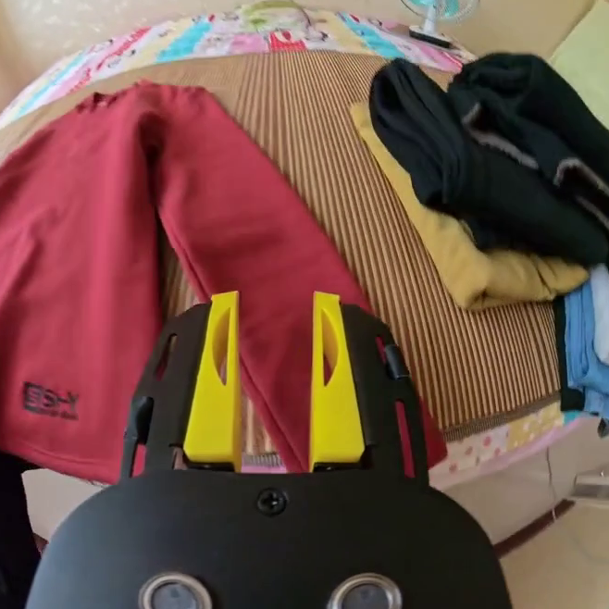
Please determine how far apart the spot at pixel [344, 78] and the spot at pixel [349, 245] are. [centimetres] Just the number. 38.8
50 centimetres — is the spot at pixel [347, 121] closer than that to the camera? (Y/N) Y
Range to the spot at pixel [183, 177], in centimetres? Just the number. 22.7
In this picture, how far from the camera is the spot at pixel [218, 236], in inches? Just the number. 8.0
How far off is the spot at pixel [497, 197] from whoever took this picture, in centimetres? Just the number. 14.0
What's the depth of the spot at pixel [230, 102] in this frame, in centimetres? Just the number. 30.9
